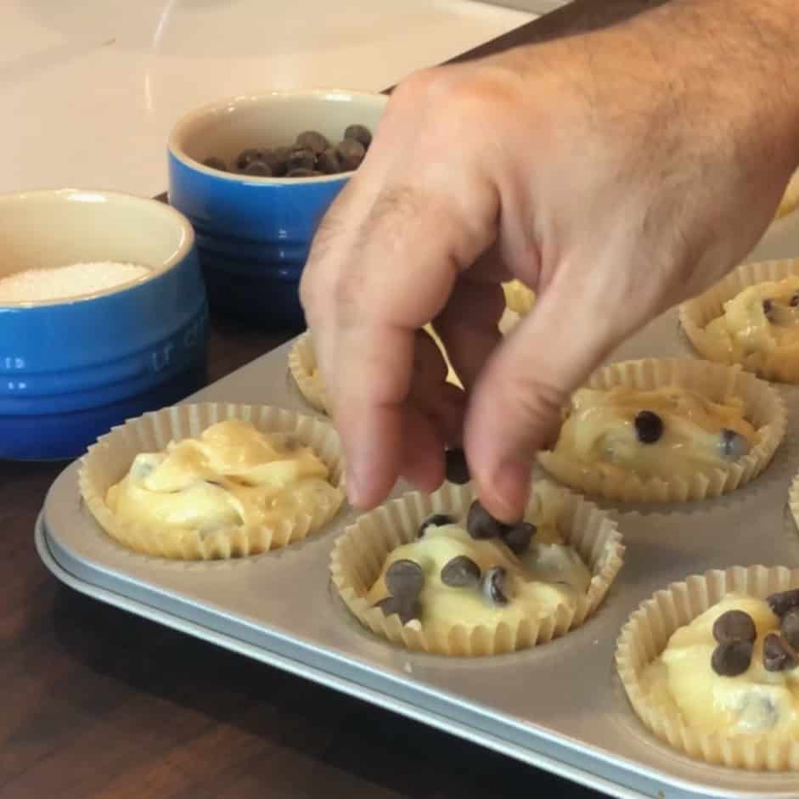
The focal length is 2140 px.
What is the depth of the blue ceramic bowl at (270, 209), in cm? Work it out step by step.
Opposite edges: (275, 93), (275, 327)
Real size ~ 7.2 cm
Size in the image = 327 - 93 = 234 px
Depth = focal length * real size / size in the image = 2140 * 7.2 / 234 = 65.8 cm
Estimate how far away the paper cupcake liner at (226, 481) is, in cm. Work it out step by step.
Opposite edges: (77, 481), (342, 481)
Real size ~ 7.1 cm
Size in the image = 342 - 77 = 265 px
Depth = focal length * real size / size in the image = 2140 * 7.1 / 265 = 57.3 cm
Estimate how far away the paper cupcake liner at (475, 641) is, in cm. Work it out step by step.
Opposite edges: (329, 553), (623, 562)
Real size ~ 7.3 cm
Size in the image = sqrt((623 - 329)**2 + (562 - 553)**2) = 294 px
Depth = focal length * real size / size in the image = 2140 * 7.3 / 294 = 53.1 cm
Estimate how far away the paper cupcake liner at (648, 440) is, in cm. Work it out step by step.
Opposite edges: (559, 431), (787, 431)
Real size ~ 6.1 cm
Size in the image = 787 - 559 = 228 px
Depth = focal length * real size / size in the image = 2140 * 6.1 / 228 = 57.3 cm
